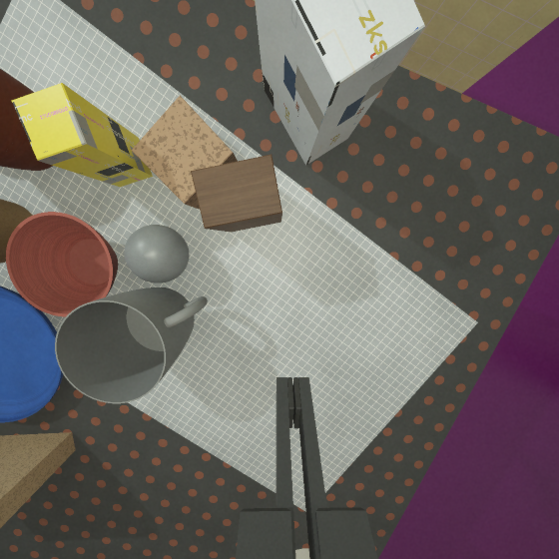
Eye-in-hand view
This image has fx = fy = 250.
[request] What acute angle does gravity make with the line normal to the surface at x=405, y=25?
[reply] 0°
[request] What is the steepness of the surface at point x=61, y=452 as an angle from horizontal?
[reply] 90°
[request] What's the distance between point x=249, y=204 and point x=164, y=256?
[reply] 0.11 m
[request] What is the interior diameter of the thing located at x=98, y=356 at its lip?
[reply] 0.09 m
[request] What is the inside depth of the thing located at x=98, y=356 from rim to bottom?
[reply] 0.09 m
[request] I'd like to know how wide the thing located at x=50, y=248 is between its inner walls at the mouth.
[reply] 0.10 m
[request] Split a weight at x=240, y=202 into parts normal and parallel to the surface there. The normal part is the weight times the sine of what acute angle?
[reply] 90°
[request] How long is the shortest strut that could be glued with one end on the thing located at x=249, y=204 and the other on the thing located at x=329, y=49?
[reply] 0.04 m
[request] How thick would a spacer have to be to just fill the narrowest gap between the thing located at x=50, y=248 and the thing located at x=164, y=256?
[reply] 0.01 m
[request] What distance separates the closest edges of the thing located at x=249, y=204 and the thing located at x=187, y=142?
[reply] 0.01 m
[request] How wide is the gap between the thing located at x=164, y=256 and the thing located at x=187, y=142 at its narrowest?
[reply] 0.03 m
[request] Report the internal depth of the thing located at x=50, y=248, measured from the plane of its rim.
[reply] 0.04 m
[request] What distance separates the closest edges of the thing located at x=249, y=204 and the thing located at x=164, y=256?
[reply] 0.05 m
